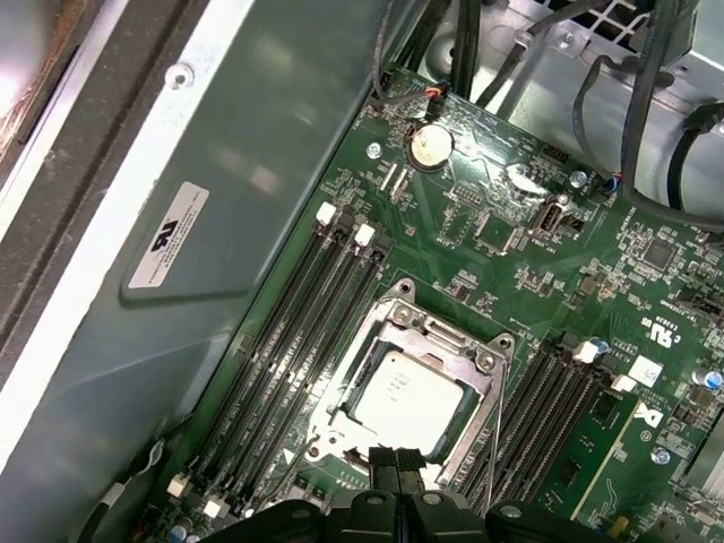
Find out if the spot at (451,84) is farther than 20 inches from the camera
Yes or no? No.
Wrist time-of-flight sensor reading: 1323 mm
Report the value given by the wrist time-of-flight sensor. 1323 mm
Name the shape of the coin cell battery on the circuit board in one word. Round
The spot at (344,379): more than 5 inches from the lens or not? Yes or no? Yes.
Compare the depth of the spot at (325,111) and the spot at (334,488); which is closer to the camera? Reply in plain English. Going with the spot at (325,111).
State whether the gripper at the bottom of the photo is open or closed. The gripper is closed.
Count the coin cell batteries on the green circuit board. One
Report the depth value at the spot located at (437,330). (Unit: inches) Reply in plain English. Looks like 8.5 inches.
